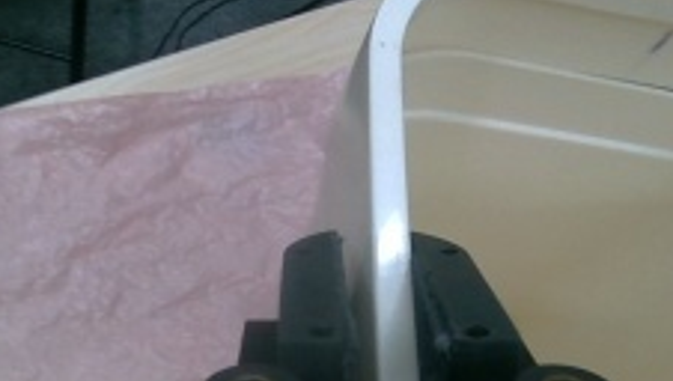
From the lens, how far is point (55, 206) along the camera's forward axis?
424 millimetres

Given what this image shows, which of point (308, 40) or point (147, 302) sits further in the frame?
point (308, 40)

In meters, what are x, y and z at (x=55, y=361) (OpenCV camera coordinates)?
(-0.169, 0.103, 0.373)

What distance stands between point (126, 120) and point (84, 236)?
100 millimetres

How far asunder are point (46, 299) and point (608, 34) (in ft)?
1.144

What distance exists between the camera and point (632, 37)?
178mm

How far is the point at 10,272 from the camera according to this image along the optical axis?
1.284 feet

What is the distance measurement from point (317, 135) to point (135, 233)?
167mm

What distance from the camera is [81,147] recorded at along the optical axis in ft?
1.491

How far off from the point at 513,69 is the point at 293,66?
38.9cm

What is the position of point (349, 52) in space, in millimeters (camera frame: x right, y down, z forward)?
(11, -121, 586)

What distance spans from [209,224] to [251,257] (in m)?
0.038

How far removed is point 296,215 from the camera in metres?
0.478

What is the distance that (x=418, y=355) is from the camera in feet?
0.280

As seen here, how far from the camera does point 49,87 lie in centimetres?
123.8

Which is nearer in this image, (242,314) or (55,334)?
(55,334)

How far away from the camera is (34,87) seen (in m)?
1.223

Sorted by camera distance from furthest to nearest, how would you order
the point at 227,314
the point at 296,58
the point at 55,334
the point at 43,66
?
the point at 43,66 → the point at 296,58 → the point at 227,314 → the point at 55,334

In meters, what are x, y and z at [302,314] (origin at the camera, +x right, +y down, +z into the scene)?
(-0.005, 0.016, 0.083)

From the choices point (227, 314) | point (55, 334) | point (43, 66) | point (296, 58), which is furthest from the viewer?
point (43, 66)

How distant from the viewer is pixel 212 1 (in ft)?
4.843
